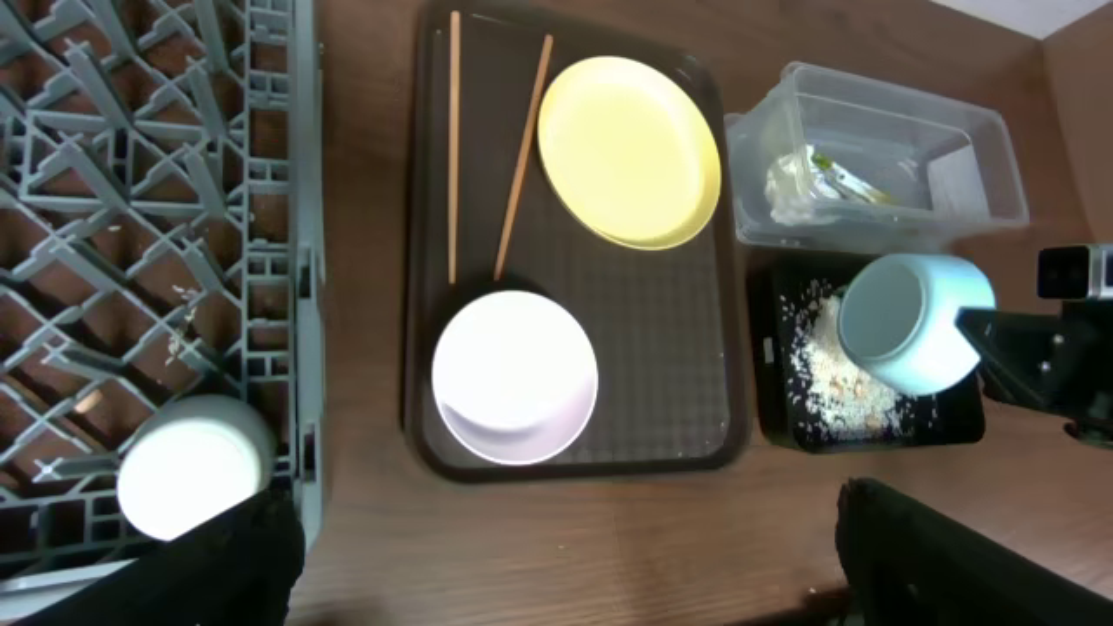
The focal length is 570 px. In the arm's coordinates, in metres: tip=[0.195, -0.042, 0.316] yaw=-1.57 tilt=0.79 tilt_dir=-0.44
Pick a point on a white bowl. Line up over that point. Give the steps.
White bowl: pixel (515, 372)
Going straight down, the gripper lands at: (368, 465)
Error right in the picture ≈ 0.101 m
Error up in the picture ≈ 0.069 m
Picture right, in the arm's axes = (cos(yaw), sin(yaw)) = (cos(-1.57), sin(-1.57)) = (0.001, -1.000)
Picture up, in the arm's axes = (-sin(yaw), cos(yaw)) = (1.000, 0.001)
Move = error right * picture right + error up * picture up = 0.101 * (0.001, -1.000) + 0.069 * (1.000, 0.001) = (0.069, -0.101) m
Target = tip + move = (0.195, -0.042) + (0.069, -0.101) = (0.264, -0.143) m
Distance to move = sqrt(0.069^2 + (-0.101)^2) = 0.122 m
Lined up already (within 0.02 m)? 0.122 >= 0.02, so no
